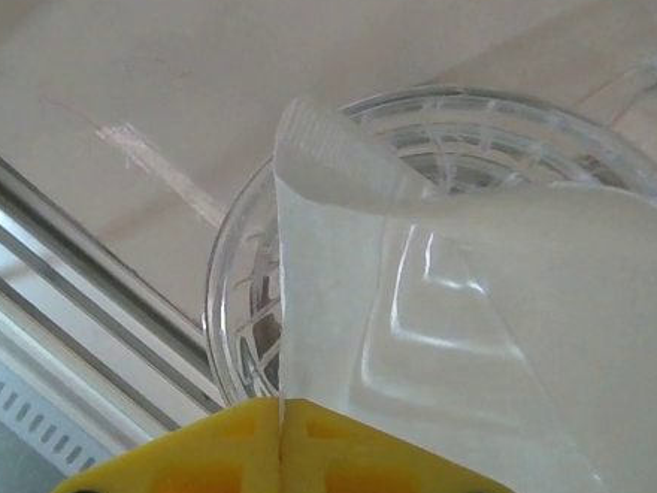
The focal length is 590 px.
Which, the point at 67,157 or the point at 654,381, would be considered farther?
the point at 67,157

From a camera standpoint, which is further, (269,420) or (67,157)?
(67,157)

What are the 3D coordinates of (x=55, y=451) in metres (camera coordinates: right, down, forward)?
(-0.179, 0.135, 0.377)

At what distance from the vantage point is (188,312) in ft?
1.084

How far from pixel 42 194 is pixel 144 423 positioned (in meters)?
0.152

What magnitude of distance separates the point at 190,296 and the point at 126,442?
0.114 m

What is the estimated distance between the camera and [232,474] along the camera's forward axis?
2.80 inches

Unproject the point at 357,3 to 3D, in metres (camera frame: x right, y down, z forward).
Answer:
(0.013, -0.113, 0.269)

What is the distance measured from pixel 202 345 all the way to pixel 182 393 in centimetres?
3.5

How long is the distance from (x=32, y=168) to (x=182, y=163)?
0.092 meters

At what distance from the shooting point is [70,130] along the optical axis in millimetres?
307

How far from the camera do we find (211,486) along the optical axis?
72 millimetres

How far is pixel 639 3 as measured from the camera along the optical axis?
254 millimetres

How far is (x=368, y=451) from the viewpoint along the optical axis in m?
0.074

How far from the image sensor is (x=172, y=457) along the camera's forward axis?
71 millimetres

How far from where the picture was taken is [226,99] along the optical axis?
0.953 feet

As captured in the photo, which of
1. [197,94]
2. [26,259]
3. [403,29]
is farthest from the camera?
[26,259]

